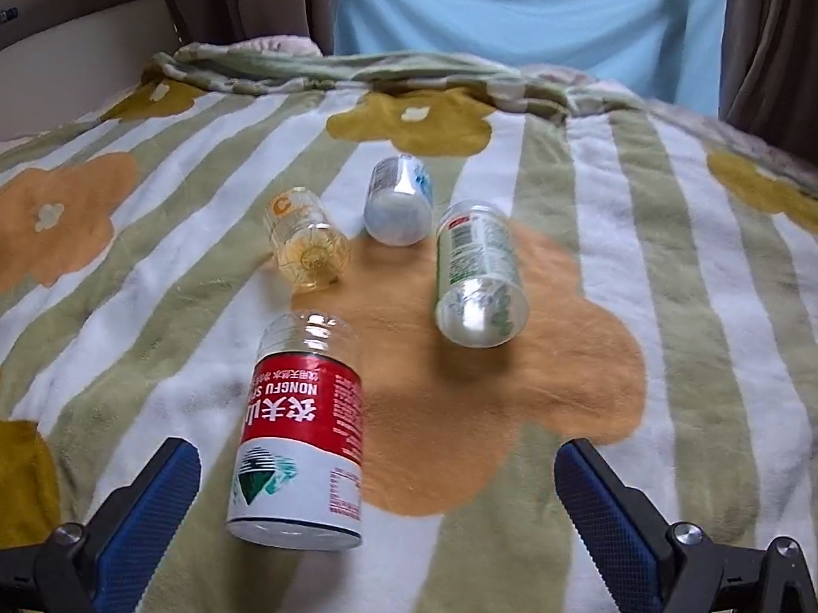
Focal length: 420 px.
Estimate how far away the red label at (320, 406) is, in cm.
21.4
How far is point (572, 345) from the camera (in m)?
0.280
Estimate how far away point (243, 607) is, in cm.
17.4
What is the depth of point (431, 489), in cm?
22.3
